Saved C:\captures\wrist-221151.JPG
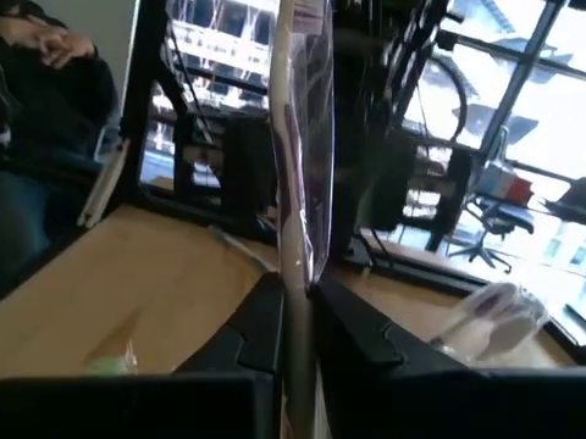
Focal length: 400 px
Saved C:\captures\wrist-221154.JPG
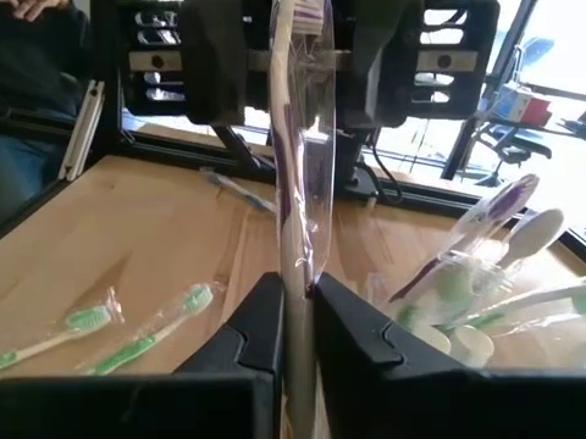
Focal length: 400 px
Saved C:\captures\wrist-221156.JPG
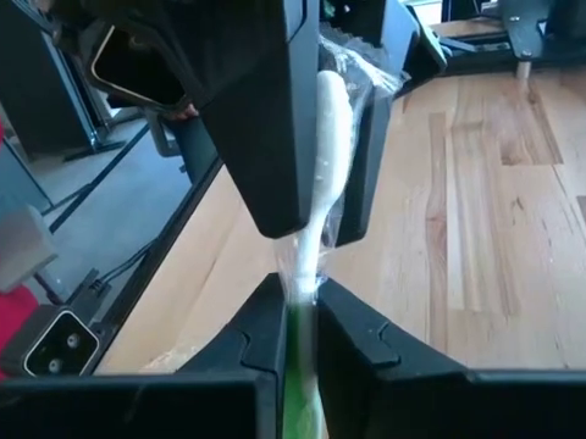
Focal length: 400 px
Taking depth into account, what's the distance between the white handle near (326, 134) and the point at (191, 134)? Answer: About 104.4 cm
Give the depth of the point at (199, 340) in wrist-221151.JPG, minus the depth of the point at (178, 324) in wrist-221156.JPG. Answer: 11.3 cm
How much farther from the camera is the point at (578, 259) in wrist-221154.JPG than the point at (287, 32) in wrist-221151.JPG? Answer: 49.9 cm
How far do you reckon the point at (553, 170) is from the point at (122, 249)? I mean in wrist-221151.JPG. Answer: About 384.5 cm
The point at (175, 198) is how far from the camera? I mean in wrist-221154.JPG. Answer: About 50.5 cm
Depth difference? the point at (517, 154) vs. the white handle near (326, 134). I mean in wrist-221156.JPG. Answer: About 26.0 cm
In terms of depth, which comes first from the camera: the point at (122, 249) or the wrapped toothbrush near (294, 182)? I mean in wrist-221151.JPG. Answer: The wrapped toothbrush near (294, 182)
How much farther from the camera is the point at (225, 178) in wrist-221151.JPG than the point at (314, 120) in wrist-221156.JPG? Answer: 15.4 cm
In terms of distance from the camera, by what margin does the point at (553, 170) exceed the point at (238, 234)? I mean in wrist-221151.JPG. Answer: About 283.0 cm
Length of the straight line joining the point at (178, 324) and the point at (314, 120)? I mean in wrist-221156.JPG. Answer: About 23.4 cm
